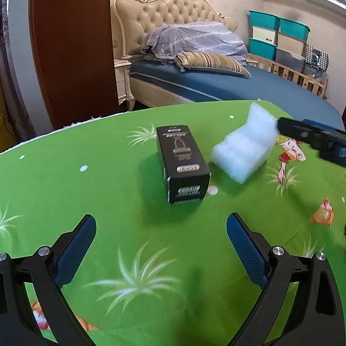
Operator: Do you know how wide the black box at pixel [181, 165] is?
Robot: 0.041 meters
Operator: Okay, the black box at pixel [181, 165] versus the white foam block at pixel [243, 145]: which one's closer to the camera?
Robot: the black box
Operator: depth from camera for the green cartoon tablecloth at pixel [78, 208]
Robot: 0.165 meters
